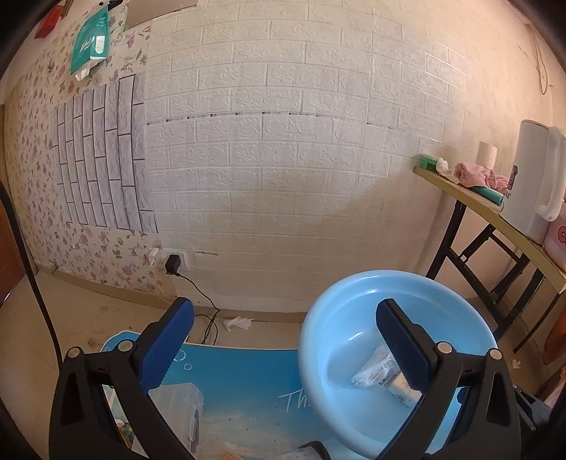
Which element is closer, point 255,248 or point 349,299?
point 349,299

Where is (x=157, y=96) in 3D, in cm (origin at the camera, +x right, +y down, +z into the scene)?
(-38.9, -42.8, 47.8)

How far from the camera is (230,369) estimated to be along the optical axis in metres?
0.23

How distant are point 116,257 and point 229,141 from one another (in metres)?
0.75

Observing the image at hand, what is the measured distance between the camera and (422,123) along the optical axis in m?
0.51

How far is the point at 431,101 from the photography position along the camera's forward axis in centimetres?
47.2

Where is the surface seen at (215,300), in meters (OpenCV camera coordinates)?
(-0.297, 0.279, 0.885)

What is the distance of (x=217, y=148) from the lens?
0.58 meters

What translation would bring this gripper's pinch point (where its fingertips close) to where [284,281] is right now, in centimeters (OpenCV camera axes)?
(0.2, 13.8, 69.2)

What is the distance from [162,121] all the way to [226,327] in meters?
0.86

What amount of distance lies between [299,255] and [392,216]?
35.7cm

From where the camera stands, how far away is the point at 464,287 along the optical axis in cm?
88.4

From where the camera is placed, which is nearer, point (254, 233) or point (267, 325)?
point (254, 233)

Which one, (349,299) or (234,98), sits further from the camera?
(234,98)

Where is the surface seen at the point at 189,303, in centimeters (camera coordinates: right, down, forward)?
(-5.0, 3.6, 10.3)

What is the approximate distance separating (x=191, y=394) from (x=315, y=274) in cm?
67.2

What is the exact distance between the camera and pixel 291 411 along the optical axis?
0.620ft

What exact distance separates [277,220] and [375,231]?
13.49 inches

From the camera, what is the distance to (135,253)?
77.1 centimetres

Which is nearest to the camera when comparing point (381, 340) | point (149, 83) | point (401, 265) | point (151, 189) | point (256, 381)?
point (256, 381)

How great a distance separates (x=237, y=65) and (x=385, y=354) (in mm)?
706

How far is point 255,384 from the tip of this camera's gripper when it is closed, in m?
0.17

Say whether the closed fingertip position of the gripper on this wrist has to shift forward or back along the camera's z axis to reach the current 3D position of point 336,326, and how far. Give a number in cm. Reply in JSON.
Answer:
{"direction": "forward", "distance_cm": 11.3}

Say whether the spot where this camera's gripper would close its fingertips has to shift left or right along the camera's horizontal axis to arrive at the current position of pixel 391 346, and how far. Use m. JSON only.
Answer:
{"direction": "right", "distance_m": 0.052}

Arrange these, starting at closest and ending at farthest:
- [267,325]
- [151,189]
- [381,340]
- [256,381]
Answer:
[256,381] < [381,340] < [151,189] < [267,325]

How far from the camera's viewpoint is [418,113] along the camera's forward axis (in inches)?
19.67

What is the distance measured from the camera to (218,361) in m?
0.24
